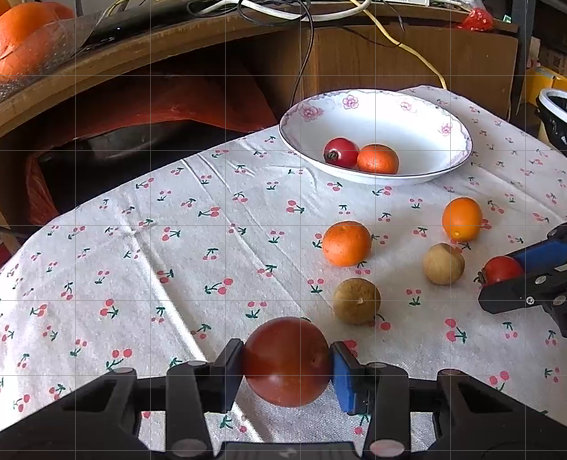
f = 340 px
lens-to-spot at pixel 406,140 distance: 33cm
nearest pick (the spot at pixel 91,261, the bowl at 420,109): The spot at pixel 91,261
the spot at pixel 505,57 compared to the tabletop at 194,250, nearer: The tabletop at 194,250
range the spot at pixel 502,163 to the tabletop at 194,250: 31cm
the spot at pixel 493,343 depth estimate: 16cm
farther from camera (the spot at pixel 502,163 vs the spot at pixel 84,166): The spot at pixel 84,166
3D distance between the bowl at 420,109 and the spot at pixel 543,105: 36cm
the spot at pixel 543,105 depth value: 46cm
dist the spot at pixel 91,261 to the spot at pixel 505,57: 68cm
